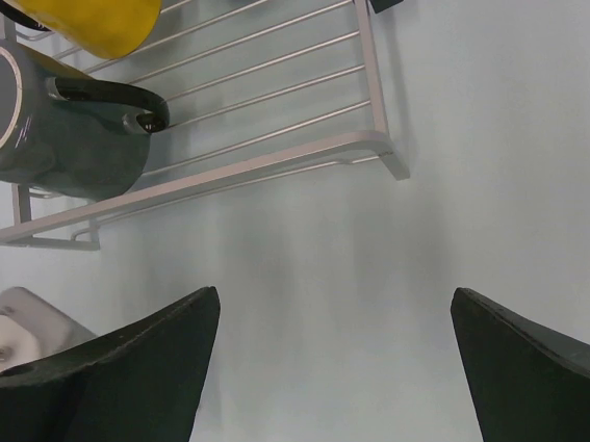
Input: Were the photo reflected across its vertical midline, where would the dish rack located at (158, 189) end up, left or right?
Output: right
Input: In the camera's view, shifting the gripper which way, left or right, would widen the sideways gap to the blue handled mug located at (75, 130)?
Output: right
